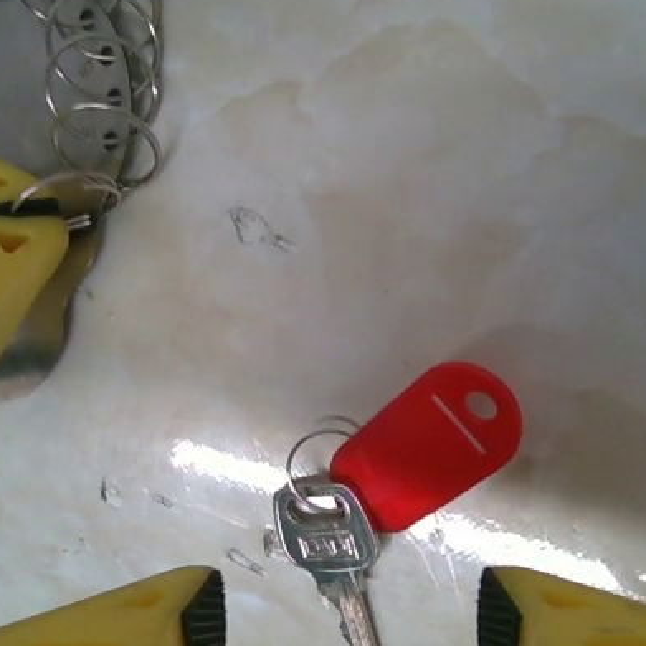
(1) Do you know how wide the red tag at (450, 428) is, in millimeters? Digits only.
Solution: 21
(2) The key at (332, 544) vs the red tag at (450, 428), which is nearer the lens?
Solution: red tag
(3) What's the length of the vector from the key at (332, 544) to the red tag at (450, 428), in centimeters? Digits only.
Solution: 4.1
